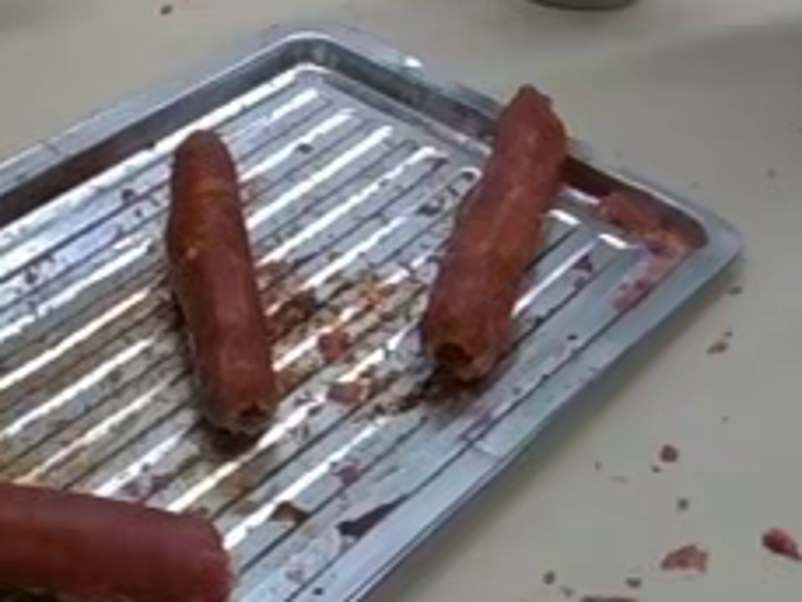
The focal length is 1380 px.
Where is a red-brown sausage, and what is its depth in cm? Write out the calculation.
Position in the image: (502, 218)
Opposite edges: (458, 222), (537, 248)
Apparent span = √((537 - 458)² + (248 - 222)²) = 83 px
Real span ≈ 1.8 cm
Distance = focal length · real span / apparent span = 1380 · 1.8 / 83 = 29.9 cm
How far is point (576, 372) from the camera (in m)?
0.269
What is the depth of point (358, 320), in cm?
29.4
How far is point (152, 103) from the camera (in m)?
0.354
